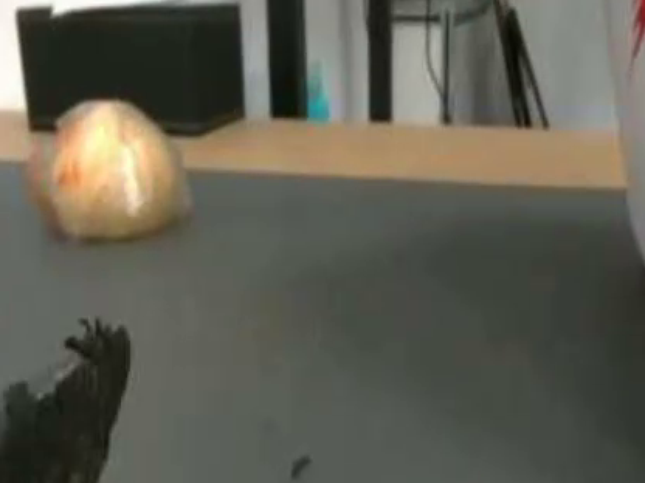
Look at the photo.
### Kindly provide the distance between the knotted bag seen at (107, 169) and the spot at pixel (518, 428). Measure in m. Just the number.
0.287

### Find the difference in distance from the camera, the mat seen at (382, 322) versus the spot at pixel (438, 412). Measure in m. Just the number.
0.075

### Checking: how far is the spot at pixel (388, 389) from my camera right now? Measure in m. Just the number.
0.311

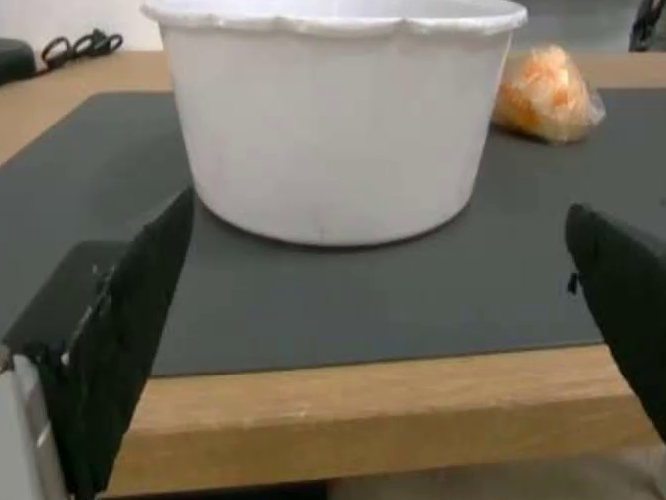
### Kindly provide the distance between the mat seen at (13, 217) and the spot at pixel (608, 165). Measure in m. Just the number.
0.433

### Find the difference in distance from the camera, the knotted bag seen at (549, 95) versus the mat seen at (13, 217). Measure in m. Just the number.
0.098

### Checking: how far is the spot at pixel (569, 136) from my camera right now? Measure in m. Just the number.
0.408

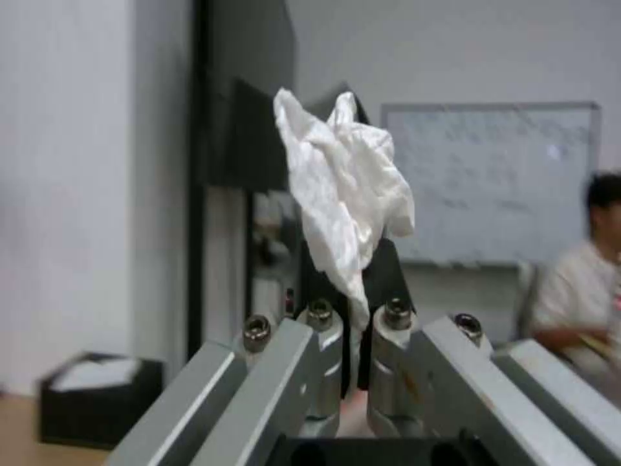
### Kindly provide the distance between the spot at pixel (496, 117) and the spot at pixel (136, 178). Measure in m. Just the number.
2.632

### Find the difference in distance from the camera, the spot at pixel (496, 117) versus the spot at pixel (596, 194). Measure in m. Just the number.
0.929

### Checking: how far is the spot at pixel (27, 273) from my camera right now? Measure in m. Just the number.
0.733

